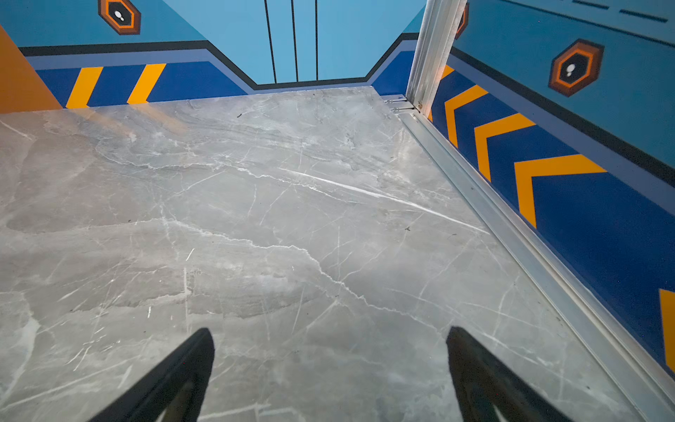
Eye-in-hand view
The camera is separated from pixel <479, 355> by 7.6 centimeters.
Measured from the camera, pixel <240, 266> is 20.0 centimeters away.
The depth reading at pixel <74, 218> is 22.8 centimeters.
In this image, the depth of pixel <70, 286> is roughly 18.6 centimeters.
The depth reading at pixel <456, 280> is 19.9 centimeters.
